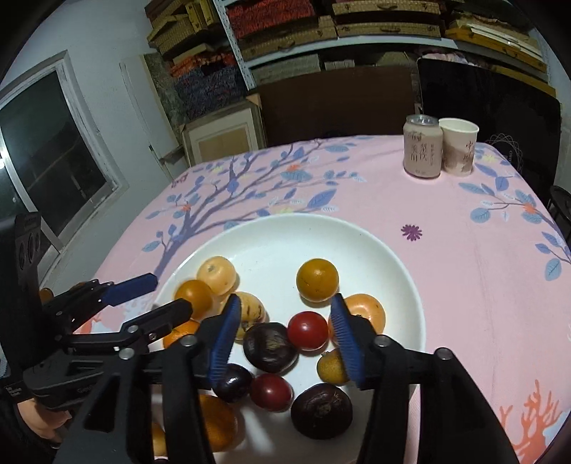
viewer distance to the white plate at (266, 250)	251 millimetres.
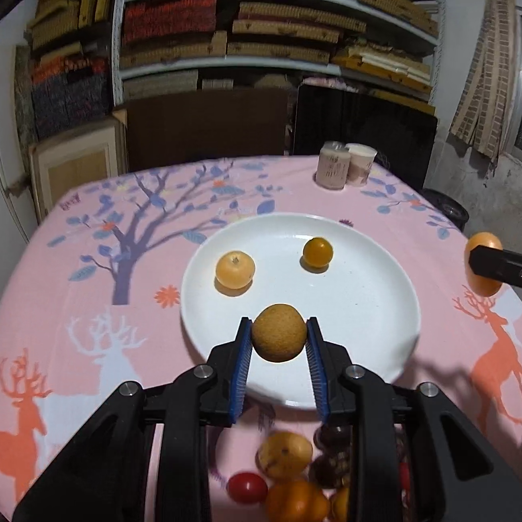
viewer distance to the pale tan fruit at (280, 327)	109 millimetres.
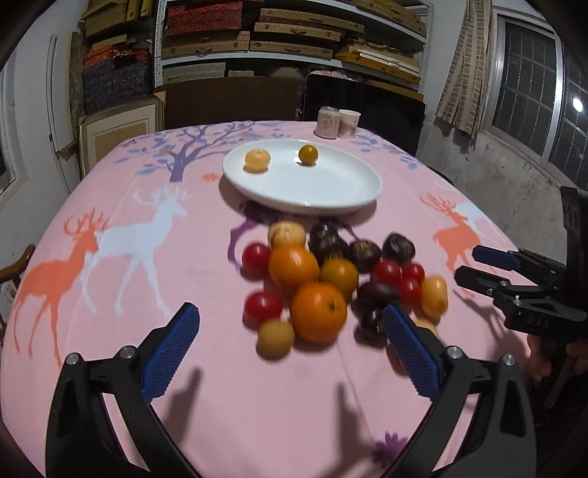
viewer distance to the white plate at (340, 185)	370 millimetres.
